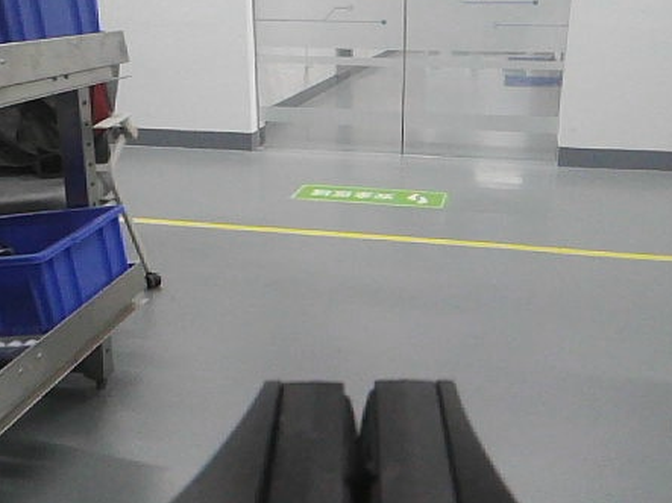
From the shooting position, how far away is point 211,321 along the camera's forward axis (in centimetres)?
242.8

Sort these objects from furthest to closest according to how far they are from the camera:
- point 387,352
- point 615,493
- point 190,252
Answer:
point 190,252 → point 387,352 → point 615,493

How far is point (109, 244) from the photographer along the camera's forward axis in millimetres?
1757

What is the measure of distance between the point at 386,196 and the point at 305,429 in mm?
3862

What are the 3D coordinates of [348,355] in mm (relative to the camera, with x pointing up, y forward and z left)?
(-304, 2213, -36)

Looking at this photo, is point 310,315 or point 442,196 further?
point 442,196

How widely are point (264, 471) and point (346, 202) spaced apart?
3722mm

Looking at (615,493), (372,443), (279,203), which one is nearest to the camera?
(372,443)

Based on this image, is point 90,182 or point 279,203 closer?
point 90,182

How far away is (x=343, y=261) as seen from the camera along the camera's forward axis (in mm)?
2961

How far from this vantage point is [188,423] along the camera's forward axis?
1858mm

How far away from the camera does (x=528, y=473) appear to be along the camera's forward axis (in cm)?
167.1

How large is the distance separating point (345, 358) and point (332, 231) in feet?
3.98

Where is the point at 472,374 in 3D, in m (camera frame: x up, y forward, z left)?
(-0.336, 2.061, -0.373)

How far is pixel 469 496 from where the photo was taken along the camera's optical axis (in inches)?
3.64

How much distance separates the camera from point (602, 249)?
10.246 feet

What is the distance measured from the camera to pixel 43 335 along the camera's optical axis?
1519 mm

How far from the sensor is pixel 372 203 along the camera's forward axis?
3.80 meters

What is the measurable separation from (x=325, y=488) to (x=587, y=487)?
166.2 cm

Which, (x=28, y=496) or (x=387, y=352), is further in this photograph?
(x=387, y=352)

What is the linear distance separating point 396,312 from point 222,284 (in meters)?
0.67

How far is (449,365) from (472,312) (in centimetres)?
42.7

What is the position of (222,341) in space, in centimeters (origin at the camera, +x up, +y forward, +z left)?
(-27.2, 229.0, 34.3)
